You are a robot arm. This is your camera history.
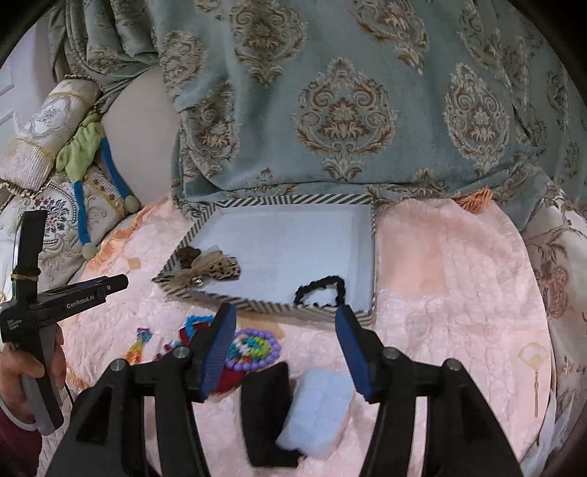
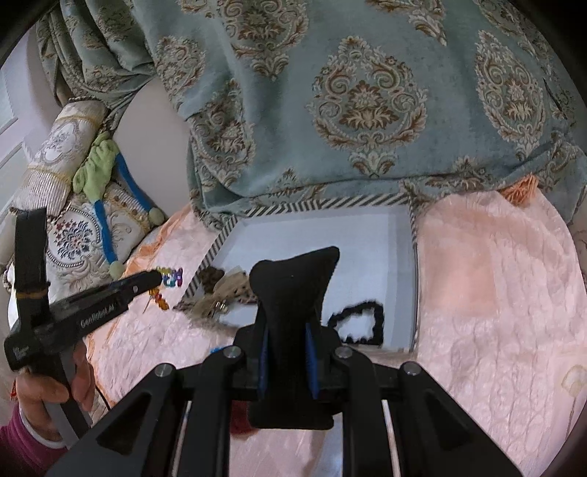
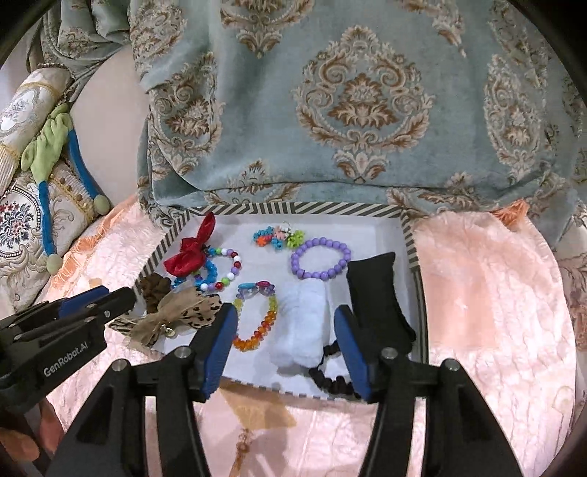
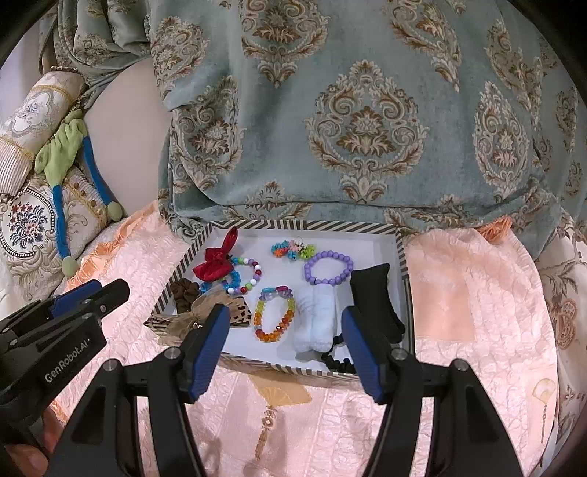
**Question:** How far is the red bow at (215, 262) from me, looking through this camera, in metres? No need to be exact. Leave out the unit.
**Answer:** 0.32

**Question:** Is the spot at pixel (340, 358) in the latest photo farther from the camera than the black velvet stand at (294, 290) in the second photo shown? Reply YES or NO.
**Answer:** YES

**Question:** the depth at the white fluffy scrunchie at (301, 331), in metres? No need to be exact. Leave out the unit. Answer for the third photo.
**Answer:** 0.17

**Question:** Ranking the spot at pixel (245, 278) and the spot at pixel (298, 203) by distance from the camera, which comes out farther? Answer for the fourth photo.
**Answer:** spot at pixel (298, 203)

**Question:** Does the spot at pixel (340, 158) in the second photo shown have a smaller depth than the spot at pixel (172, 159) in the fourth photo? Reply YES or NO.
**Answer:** YES

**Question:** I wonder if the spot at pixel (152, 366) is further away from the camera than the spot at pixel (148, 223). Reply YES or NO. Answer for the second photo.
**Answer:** NO

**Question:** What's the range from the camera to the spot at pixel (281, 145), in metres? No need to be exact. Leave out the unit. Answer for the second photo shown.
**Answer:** 0.41

